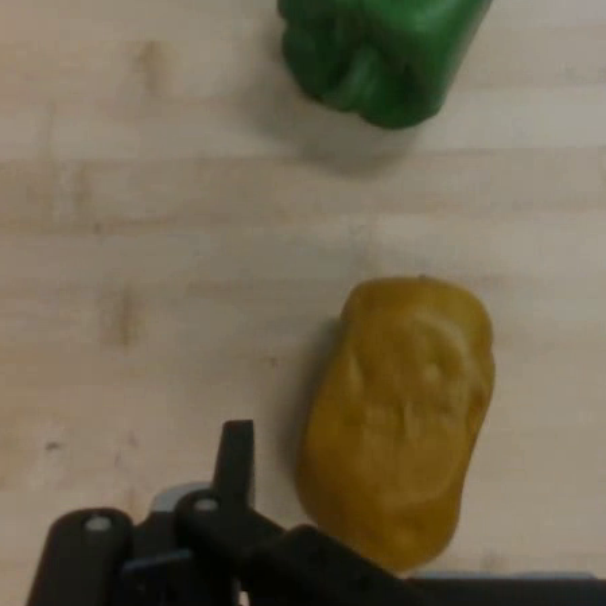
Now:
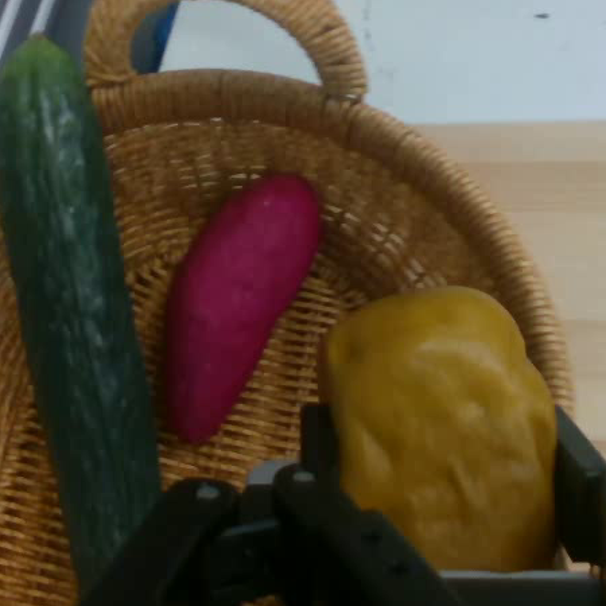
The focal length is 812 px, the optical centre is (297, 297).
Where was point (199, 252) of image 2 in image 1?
out of view
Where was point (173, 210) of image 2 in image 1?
out of view
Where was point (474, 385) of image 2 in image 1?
moved
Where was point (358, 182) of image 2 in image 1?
out of view
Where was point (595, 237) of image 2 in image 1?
out of view
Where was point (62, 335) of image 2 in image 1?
out of view
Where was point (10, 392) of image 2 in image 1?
out of view
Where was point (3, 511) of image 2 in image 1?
out of view
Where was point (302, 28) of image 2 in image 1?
out of view
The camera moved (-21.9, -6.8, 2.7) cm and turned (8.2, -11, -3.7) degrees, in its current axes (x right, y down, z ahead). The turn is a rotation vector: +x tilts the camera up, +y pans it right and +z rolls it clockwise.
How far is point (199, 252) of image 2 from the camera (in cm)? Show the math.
Match in image 1: out of view, so can't triangulate
Depth ~ 31.3 cm
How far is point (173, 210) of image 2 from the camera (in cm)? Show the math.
Match in image 1: out of view, so can't triangulate
Depth ~ 36.1 cm
